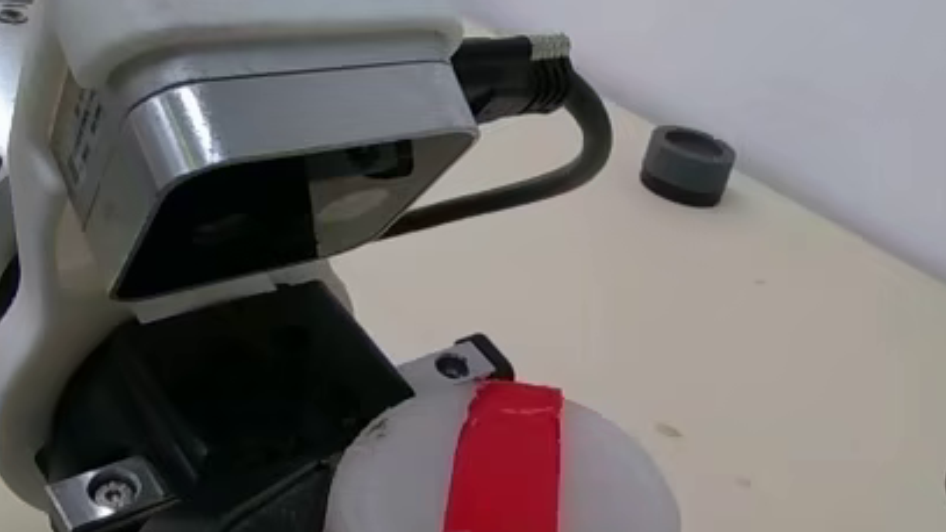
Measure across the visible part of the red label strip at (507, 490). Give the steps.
True size ≈ 1.2 cm
Edges: (453, 485), (559, 495)
Size in pixels = √((559 - 453)² + (495 - 485)²) = 106 px
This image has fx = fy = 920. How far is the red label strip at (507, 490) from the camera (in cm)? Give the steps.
Distance from the camera = focal length · true size / size in pixels = 920 · 1.2 / 106 = 10.4 cm
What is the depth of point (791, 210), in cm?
69.2
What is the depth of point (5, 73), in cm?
17.7
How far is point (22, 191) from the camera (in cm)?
12.5
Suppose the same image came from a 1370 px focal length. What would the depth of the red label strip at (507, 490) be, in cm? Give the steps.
Distance from the camera = focal length · true size / size in pixels = 1370 · 1.2 / 106 = 15.5 cm
